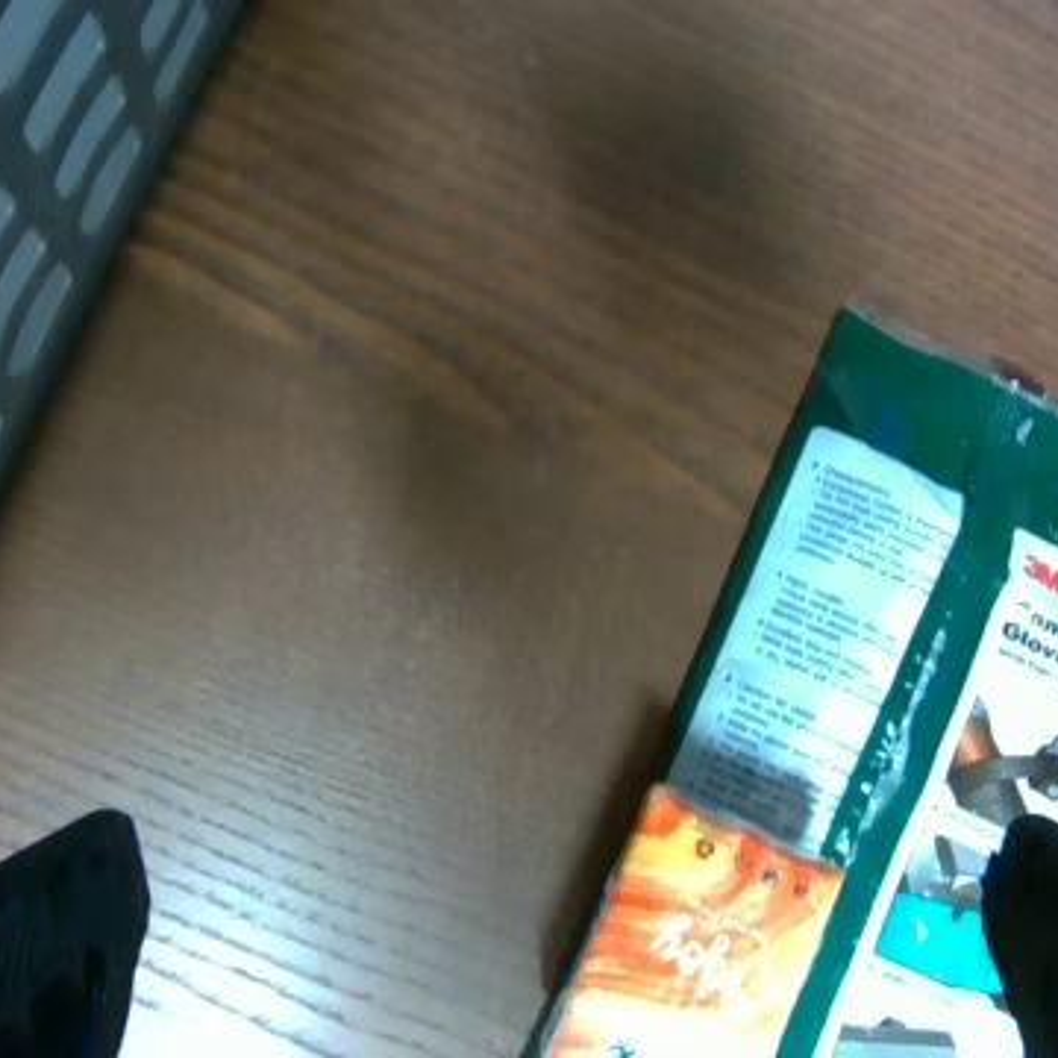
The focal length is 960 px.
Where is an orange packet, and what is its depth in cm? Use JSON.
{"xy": [718, 900], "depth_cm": 23.4}
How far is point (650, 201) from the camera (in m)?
0.293
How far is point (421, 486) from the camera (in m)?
0.274
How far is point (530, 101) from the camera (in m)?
0.290
